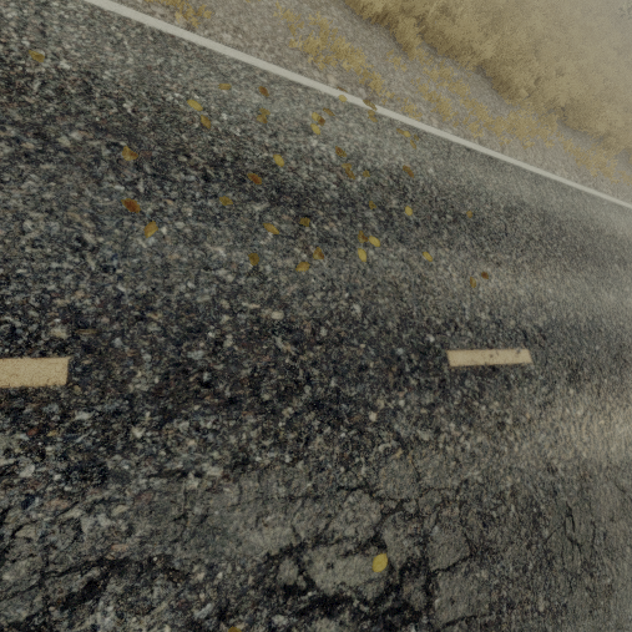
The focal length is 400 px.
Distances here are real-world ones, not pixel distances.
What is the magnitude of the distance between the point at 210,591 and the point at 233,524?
1.26 feet

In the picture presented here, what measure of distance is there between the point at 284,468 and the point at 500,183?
5.75m

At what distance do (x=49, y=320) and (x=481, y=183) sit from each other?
5.92 m

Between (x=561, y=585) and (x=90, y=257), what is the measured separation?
5.37 meters

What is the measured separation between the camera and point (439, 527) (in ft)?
11.8

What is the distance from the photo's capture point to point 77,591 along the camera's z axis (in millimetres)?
2329

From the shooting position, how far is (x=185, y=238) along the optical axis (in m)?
3.31

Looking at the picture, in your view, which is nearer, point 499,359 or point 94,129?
point 94,129

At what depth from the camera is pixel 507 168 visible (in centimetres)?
679

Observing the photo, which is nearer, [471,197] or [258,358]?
[258,358]

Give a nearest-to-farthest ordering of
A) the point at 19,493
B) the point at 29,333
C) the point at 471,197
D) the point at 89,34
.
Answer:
the point at 19,493 → the point at 29,333 → the point at 89,34 → the point at 471,197

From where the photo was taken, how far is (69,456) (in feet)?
8.17

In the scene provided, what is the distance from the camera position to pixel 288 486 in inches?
121

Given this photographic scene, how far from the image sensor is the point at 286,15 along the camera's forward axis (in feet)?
17.6

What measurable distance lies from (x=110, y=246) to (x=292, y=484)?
7.36ft

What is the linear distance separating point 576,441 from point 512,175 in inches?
175

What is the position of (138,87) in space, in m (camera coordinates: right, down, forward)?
(-1.62, -2.10, 3.64)

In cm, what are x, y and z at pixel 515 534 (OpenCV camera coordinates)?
(201, 218, 401)

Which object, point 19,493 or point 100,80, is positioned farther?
point 100,80

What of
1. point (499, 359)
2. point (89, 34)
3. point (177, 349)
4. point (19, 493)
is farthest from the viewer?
point (499, 359)

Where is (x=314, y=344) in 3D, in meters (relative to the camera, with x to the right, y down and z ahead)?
(0.00, 0.25, 3.57)

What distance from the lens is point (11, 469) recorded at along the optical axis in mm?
2351

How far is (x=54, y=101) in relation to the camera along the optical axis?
10.5 ft
